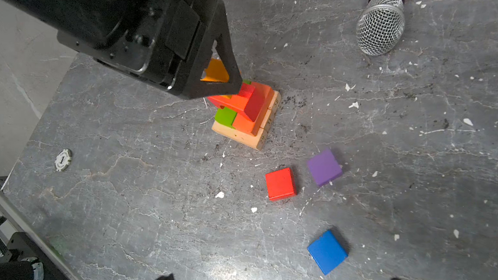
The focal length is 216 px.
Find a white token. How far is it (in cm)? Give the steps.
Position in the image: (63, 160)
Opposite edges: (55, 169), (71, 151)
Size in the image = sqrt((71 - 55)^2 + (169 - 151)^2) = 24 px
Real size ≈ 4.3 cm
Depth = focal length * real size / size in the image = 216 * 4.3 / 24 = 38.7 cm
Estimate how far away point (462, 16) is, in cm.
24.5
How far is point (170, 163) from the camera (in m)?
0.322
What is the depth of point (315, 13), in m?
0.307
